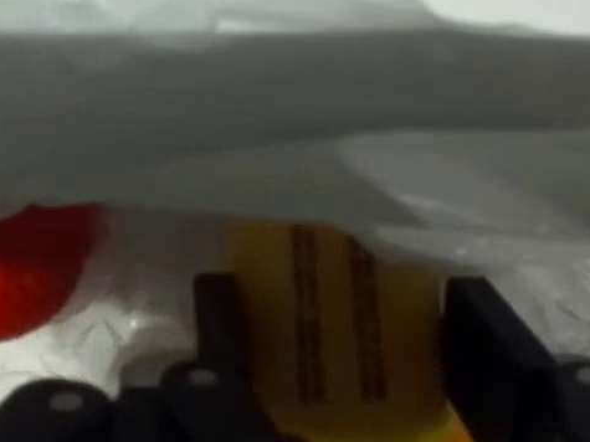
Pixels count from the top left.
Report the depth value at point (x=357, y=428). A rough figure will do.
About 153 millimetres
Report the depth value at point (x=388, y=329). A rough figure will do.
About 156 millimetres
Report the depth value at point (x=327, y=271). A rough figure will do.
About 154 millimetres
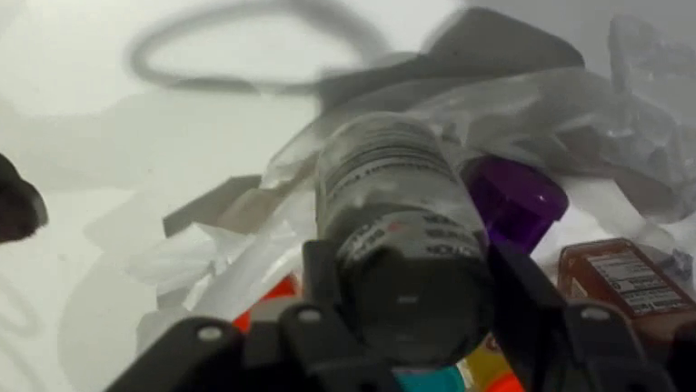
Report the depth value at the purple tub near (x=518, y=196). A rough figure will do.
About 332 millimetres
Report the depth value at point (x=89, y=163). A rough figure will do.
About 336 millimetres
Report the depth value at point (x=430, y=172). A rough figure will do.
About 181 millimetres
